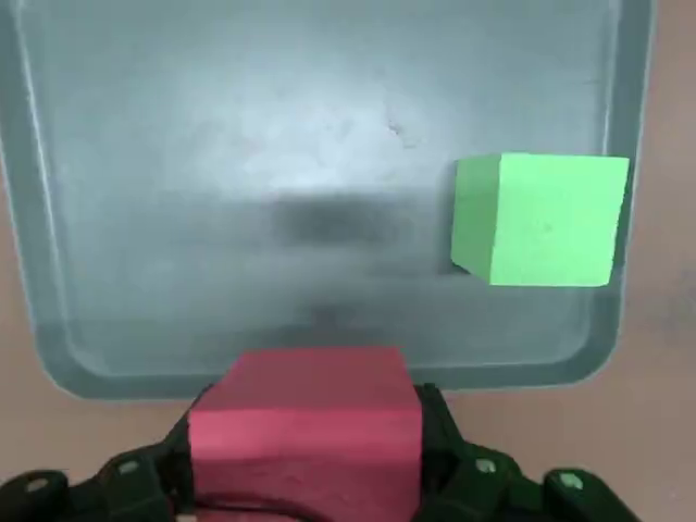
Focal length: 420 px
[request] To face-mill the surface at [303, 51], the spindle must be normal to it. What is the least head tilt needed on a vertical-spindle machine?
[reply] About 0 deg
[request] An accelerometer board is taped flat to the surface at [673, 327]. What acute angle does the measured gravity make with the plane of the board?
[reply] About 90 deg
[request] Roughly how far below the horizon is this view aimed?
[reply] About 79 deg
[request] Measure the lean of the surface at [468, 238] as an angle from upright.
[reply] About 1 deg
